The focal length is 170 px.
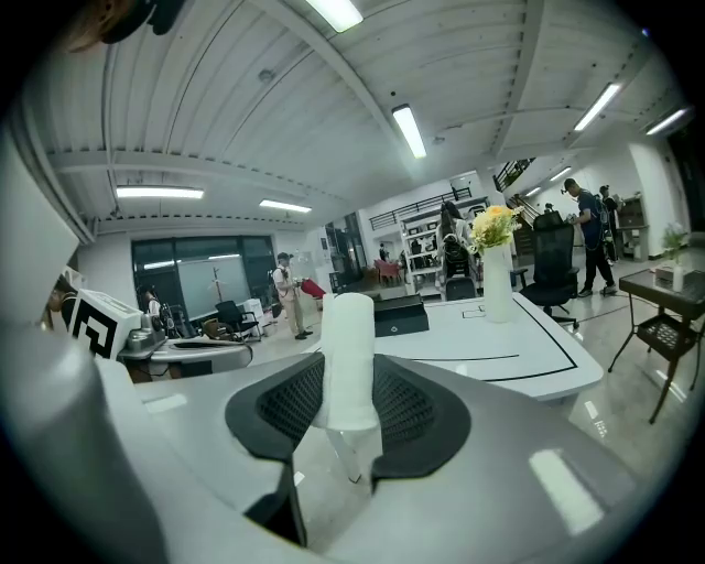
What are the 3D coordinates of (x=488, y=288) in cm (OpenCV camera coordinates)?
(42.4, 3.7, 42.9)

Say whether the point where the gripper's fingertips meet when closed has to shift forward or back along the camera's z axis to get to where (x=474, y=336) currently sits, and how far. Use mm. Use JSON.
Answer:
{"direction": "forward", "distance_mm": 288}

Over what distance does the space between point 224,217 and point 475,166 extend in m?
5.965

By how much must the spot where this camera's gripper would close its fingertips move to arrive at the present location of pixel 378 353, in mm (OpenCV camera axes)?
(87, 177, 360)

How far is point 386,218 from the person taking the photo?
5370 millimetres

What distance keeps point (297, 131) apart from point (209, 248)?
3486 mm

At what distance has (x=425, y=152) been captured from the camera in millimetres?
2084

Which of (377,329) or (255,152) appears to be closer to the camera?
(377,329)

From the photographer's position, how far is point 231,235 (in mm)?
3796

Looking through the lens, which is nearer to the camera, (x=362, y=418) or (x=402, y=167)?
(x=362, y=418)

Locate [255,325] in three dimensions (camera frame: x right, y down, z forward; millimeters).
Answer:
(-1946, 995, 2998)

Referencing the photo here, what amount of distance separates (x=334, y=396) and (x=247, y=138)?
260.5 cm

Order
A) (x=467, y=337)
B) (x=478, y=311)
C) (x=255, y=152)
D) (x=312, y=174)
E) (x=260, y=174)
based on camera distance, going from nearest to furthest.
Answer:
1. (x=467, y=337)
2. (x=478, y=311)
3. (x=255, y=152)
4. (x=260, y=174)
5. (x=312, y=174)

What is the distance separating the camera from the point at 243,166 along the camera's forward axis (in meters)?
1.988

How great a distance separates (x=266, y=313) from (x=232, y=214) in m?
2.512

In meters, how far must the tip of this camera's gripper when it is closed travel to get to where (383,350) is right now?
0.414

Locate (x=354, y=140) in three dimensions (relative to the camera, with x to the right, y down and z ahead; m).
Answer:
(0.038, -2.042, 2.087)

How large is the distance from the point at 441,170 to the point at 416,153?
5.600 ft

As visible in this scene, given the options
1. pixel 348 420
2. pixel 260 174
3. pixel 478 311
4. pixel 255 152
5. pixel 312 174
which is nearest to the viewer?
pixel 348 420

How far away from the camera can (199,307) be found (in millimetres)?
2918

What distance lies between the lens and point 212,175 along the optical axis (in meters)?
1.697

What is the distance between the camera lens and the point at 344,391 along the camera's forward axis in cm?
9.6

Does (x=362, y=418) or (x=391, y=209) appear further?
(x=391, y=209)

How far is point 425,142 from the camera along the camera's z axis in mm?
2285

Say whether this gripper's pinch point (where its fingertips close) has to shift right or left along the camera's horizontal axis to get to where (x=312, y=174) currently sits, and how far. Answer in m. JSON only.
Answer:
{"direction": "left", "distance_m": 0.728}

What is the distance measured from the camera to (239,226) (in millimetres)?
3808

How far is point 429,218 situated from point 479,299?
11.122 ft
